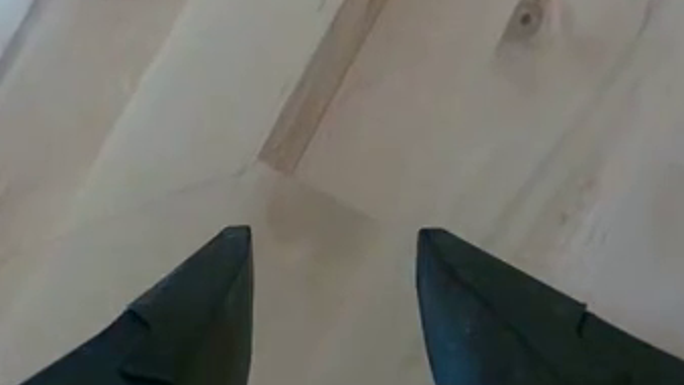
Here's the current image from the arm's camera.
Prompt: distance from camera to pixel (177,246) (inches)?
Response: 7.2

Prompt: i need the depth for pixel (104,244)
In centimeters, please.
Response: 18.5

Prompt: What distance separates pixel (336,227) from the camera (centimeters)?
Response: 17.7

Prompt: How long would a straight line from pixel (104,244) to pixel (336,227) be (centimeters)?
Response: 6.8

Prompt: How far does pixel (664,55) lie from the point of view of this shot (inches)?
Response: 6.8

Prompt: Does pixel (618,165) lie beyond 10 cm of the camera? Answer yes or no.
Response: yes

